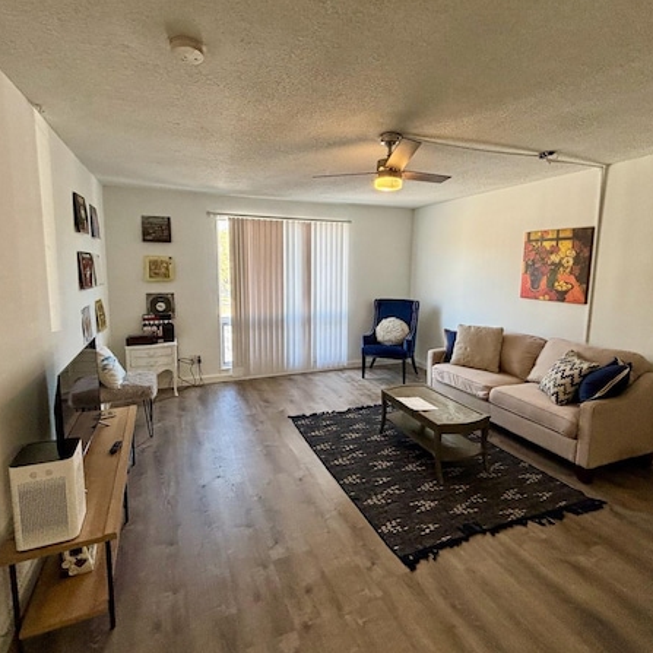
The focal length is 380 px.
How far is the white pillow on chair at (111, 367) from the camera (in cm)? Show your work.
Endpoints: (105, 345), (110, 388)
Real span ≈ 34.3 cm
Span in pixels = √((110 − 105)² + (388 − 345)²) = 43 px
Depth = focal length × real span ÷ span in pixels = 380 × 34.3 ÷ 43 = 303.1 cm
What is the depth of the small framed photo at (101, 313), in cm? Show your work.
Endpoints: (99, 299), (102, 332)
Real span ≈ 32.3 cm
Span in pixels = √((102 − 99)² + (332 − 299)²) = 33 px
Depth = focal length × real span ÷ span in pixels = 380 × 32.3 ÷ 33 = 371.9 cm
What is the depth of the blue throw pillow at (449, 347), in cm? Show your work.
Endpoints: (449, 328), (449, 362)
Real span ≈ 37.9 cm
Span in pixels = 362 − 328 = 34 px
Depth = focal length × real span ÷ span in pixels = 380 × 37.9 ÷ 34 = 423.6 cm
